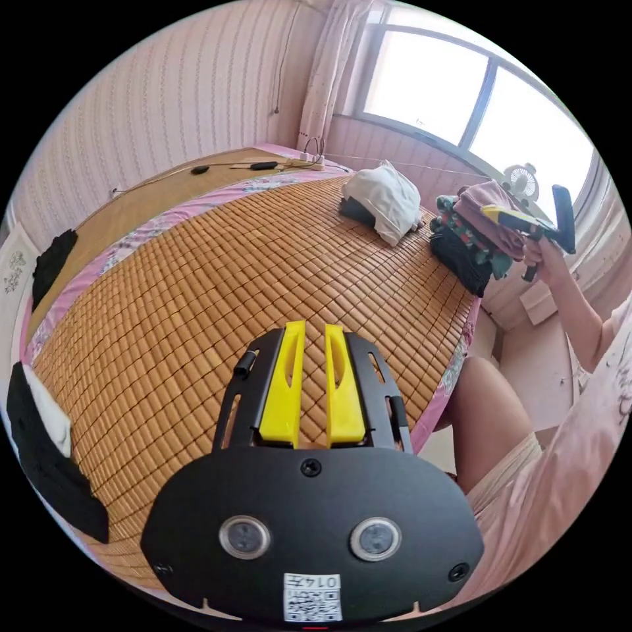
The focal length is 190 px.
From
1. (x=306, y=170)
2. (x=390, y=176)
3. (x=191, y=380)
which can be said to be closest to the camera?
(x=191, y=380)

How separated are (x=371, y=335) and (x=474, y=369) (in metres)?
0.309

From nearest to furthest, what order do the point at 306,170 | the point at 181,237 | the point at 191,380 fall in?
the point at 191,380, the point at 181,237, the point at 306,170

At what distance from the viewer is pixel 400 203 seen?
54.4 cm

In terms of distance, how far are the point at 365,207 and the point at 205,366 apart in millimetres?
646

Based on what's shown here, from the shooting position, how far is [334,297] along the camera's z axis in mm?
407

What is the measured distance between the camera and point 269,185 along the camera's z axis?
26.93 inches

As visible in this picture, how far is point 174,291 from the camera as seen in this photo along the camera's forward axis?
359 millimetres

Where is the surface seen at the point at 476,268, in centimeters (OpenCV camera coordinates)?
(53.0, -17.6, 47.3)

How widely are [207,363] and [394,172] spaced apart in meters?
0.901

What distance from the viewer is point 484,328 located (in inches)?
48.98

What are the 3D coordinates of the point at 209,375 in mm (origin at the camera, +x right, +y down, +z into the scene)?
(-194, 95, 288)

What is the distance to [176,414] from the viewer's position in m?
0.240

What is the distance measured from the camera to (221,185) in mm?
658

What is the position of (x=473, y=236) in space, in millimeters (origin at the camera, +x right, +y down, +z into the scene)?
(488, -268, 426)

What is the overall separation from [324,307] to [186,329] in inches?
11.51

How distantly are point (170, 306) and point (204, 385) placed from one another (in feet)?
0.675

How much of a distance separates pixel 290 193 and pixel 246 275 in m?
0.493

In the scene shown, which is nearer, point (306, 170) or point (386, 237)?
point (386, 237)

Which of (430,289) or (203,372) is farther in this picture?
(430,289)

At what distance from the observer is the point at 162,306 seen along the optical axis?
13.19 inches

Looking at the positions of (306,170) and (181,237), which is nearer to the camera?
(181,237)

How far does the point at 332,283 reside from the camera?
0.429 metres
